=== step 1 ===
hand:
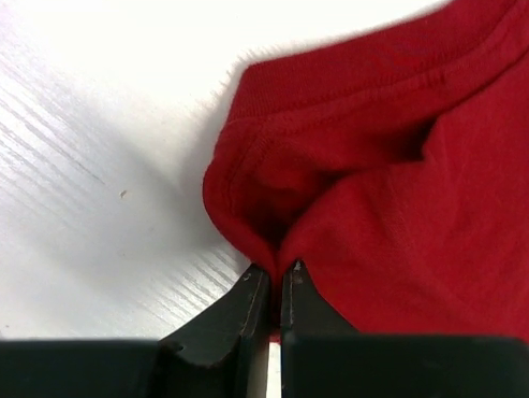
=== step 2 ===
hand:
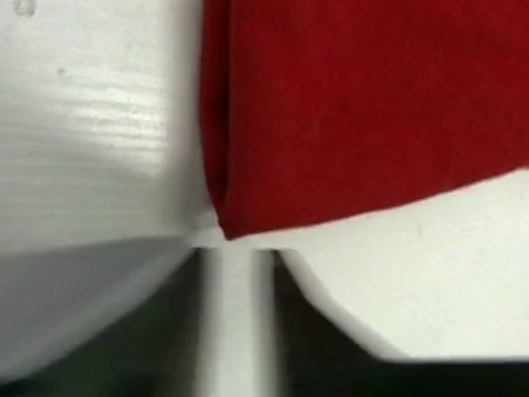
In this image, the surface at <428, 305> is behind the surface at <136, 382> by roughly 13.1 cm.
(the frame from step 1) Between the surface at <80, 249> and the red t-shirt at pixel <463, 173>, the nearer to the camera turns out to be the surface at <80, 249>.
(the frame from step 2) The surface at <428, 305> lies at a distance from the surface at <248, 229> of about 7.9 cm.
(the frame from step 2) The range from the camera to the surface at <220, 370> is 16.5 cm.
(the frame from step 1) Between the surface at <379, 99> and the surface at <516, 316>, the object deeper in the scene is the surface at <516, 316>.
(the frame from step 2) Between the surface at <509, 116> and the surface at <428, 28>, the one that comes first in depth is the surface at <428, 28>.
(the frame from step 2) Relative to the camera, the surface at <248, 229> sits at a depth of 15.4 cm.
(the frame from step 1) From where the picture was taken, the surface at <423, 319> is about 19.0 cm away.
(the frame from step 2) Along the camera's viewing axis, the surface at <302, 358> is 8.5 cm out.
